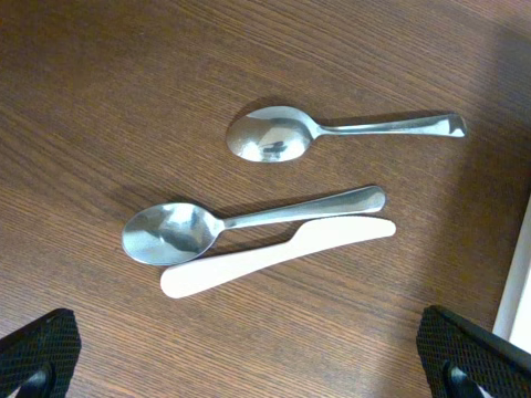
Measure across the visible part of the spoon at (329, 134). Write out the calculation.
Real span ≈ 19.1 cm
Opposite edges: (227, 134), (465, 134)
Span in pixels = 465 - 227 = 238 px
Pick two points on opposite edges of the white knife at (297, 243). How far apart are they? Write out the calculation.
Real span ≈ 16.8 cm
Opposite edges: (160, 284), (381, 219)
Span in pixels = sqrt((381 - 160)^2 + (284 - 219)^2) = 230 px
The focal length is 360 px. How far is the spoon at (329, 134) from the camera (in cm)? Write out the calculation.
Depth = focal length * real span / span in pixels = 360 * 19.1 / 238 = 28.9 cm
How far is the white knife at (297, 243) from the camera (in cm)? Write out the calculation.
Depth = focal length * real span / span in pixels = 360 * 16.8 / 230 = 26.3 cm
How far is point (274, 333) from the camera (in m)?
0.26
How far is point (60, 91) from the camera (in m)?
0.26
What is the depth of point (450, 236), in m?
0.28
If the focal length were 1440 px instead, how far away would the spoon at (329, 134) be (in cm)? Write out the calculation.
Depth = focal length * real span / span in pixels = 1440 * 19.1 / 238 = 115.6 cm
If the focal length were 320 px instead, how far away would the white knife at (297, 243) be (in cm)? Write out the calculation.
Depth = focal length * real span / span in pixels = 320 * 16.8 / 230 = 23.4 cm
